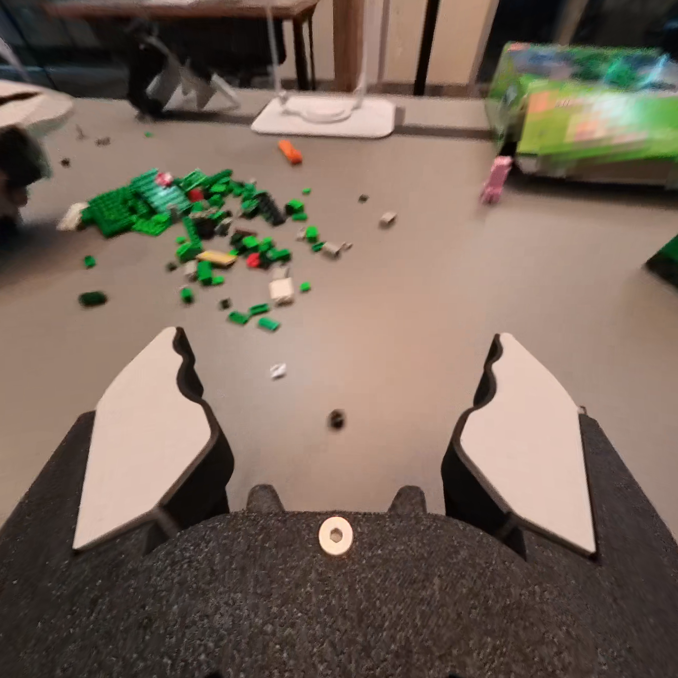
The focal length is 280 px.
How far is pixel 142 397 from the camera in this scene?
8.1cm

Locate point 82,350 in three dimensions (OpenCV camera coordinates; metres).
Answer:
(-0.192, 0.009, 0.213)

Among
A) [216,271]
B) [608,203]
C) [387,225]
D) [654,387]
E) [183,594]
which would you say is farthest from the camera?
[608,203]

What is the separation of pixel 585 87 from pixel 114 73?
16.908ft

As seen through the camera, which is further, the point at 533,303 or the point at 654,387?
the point at 533,303

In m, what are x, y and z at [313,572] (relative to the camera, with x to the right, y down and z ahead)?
(-0.004, 0.037, 0.045)

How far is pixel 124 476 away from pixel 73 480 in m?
0.010

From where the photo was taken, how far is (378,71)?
9.781 feet

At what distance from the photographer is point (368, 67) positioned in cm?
296.1

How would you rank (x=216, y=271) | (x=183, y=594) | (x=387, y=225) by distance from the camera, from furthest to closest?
(x=387, y=225)
(x=216, y=271)
(x=183, y=594)

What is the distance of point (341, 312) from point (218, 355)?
100 mm

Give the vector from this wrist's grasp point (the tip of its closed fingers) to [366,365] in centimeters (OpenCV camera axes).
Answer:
(1.9, 2.8, 6.0)

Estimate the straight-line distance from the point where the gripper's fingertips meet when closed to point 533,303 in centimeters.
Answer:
18.7

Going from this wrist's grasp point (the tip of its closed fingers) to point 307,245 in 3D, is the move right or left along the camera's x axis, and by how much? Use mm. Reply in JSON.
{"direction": "left", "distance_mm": 32}

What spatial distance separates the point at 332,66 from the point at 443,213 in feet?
12.591

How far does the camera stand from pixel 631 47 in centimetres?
191.1

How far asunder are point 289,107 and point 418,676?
644 mm

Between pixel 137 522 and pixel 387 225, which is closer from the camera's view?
pixel 137 522

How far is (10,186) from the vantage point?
0.842ft

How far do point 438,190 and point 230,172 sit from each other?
26.6 cm

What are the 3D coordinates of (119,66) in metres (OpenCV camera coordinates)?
(-2.670, -3.310, 3.456)

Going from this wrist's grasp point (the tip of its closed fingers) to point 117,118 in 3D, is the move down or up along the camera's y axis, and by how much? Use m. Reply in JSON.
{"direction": "up", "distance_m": 0.374}

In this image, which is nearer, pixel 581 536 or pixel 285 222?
pixel 581 536

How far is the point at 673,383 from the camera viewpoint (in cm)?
19.1

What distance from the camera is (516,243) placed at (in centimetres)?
28.2

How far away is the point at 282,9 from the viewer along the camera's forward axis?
122.0cm

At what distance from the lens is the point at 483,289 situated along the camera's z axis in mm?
245
